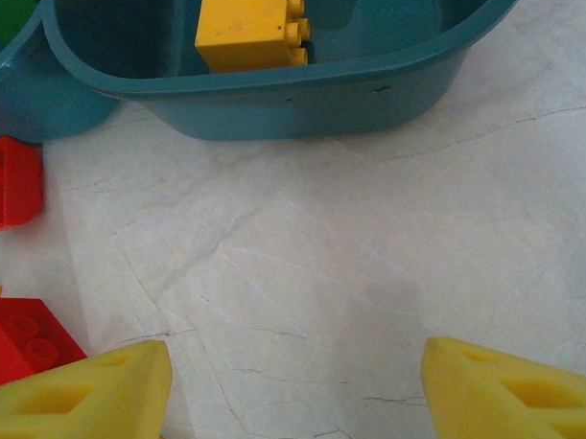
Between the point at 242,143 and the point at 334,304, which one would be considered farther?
the point at 242,143

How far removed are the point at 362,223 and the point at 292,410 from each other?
0.080 metres

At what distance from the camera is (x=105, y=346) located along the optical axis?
172 mm

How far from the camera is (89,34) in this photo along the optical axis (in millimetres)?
142

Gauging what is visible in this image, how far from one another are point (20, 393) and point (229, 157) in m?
0.131

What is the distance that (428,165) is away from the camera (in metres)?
0.159

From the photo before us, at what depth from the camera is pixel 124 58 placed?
16.1cm

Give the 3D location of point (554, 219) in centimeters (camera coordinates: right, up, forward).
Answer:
(10.0, 0.0, 14.3)

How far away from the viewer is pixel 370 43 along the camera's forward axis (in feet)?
0.575

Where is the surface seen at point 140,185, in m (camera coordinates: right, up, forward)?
(-0.077, 0.017, 0.188)

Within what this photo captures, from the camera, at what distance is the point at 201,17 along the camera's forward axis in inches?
6.20

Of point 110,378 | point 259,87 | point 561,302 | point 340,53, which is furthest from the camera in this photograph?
point 340,53

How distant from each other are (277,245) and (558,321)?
0.109 metres

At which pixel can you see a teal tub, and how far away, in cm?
[274,91], 11.0 cm

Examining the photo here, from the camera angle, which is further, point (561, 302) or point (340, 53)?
point (340, 53)

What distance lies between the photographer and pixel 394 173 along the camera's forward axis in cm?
16.1

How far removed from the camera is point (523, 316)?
0.138 m
